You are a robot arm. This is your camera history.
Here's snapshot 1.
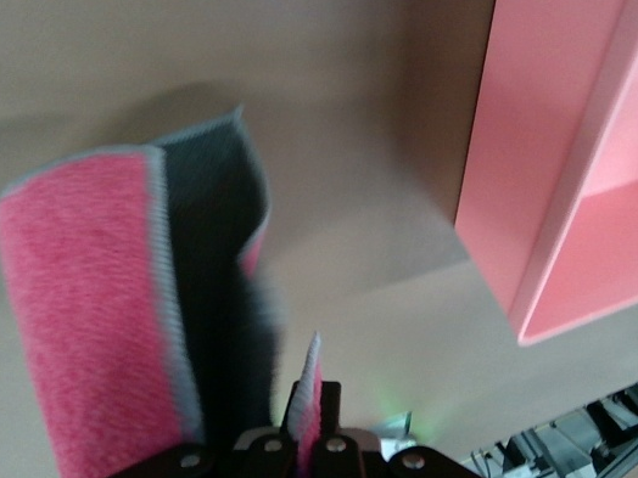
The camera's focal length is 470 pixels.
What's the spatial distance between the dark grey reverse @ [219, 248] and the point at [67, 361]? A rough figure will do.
9 centimeters

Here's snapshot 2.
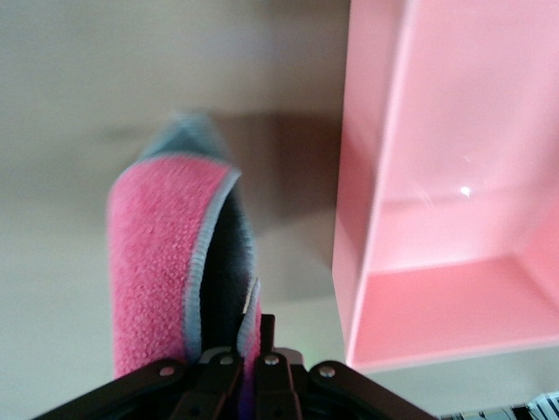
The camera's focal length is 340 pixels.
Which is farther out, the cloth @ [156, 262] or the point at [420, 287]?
the point at [420, 287]

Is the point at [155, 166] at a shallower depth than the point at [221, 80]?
yes

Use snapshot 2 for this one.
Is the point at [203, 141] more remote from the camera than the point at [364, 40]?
yes

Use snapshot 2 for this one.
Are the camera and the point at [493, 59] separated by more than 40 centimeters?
no

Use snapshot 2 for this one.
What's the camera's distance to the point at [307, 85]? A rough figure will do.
23 centimeters

